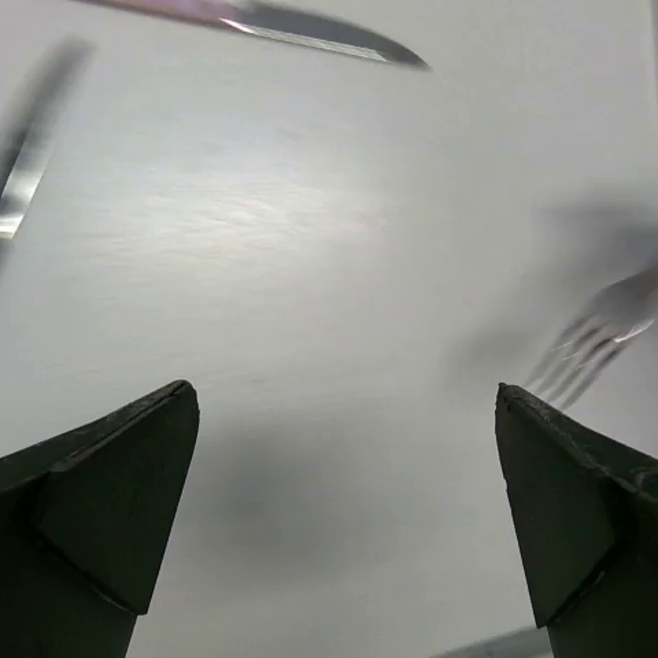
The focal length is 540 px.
L/R of the silver knife at column 22, row 158 w.r.t. gripper = left
end effector to the silver knife at column 22, row 158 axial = 167 mm
